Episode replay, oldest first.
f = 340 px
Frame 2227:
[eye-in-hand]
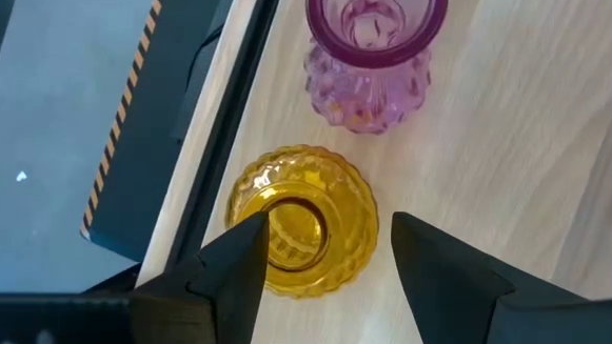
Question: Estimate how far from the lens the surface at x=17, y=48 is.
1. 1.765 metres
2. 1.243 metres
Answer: 2.

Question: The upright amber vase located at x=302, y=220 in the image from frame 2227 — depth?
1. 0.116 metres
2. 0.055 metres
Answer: 1.

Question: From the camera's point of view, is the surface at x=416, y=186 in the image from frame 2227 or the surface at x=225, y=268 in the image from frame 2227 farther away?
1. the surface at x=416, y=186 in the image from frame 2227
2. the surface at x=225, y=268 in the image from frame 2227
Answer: 1.

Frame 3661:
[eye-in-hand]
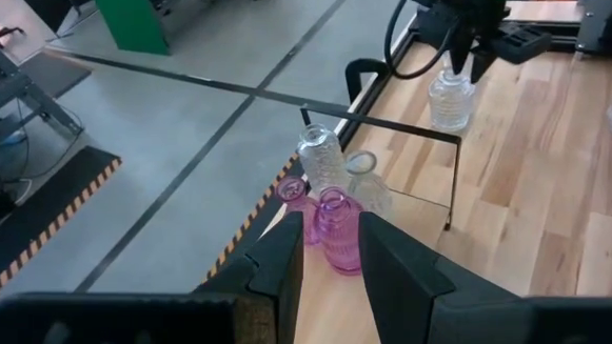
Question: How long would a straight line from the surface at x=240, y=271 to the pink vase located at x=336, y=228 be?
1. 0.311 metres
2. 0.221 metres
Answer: 1.

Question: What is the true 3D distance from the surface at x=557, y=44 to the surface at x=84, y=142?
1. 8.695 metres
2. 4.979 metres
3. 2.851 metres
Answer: 3.

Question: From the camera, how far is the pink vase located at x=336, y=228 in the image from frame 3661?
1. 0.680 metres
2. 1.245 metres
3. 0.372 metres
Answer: 3.

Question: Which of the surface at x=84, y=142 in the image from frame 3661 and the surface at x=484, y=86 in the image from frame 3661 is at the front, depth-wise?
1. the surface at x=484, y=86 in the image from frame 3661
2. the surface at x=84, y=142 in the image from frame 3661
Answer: 1.

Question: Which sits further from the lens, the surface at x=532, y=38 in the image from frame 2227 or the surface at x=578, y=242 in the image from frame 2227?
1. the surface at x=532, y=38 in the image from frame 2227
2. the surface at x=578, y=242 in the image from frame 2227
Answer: 2.

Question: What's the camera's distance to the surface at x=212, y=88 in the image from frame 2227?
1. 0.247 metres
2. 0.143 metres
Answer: 1.

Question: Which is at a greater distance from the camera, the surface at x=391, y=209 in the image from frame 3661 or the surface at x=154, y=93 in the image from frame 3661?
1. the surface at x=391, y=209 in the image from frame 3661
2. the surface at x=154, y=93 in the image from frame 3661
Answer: 2.

